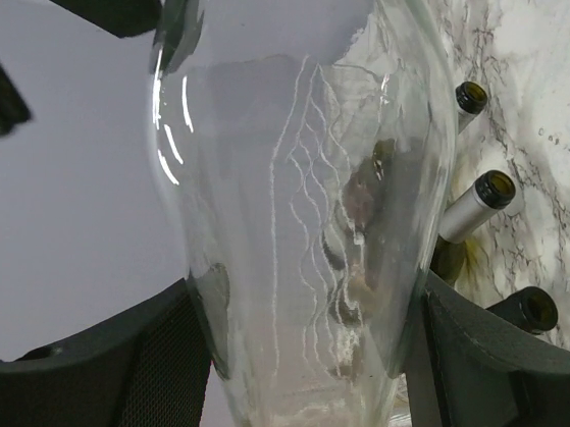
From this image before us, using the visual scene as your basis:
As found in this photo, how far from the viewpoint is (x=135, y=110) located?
0.761 m

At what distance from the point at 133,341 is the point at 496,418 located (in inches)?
2.52

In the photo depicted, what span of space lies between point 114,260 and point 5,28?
42.4 cm

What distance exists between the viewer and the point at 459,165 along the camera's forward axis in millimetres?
428

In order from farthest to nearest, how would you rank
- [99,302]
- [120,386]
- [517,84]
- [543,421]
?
[99,302]
[517,84]
[120,386]
[543,421]

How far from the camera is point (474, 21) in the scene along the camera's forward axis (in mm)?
423

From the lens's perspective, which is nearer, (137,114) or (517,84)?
(517,84)

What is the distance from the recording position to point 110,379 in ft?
0.238

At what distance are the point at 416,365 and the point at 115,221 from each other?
0.644 metres

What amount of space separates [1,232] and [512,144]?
663 mm

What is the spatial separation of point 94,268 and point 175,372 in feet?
2.029

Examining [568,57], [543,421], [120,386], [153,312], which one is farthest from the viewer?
[568,57]

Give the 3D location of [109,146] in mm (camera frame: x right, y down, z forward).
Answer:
(-275, -107, 731)

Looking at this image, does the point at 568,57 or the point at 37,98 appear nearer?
the point at 568,57

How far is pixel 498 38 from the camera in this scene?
1.267ft

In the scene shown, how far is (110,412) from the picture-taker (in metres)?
0.073

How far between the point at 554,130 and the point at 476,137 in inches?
3.71

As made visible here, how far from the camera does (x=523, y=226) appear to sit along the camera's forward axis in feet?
1.104

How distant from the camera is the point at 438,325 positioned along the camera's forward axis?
0.098 meters

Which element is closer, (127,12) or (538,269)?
(127,12)

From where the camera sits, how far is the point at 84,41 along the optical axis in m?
0.780

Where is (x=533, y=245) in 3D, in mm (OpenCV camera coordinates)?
(194, 25, 324)

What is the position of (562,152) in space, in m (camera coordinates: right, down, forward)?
(0.205, -0.045, 0.305)
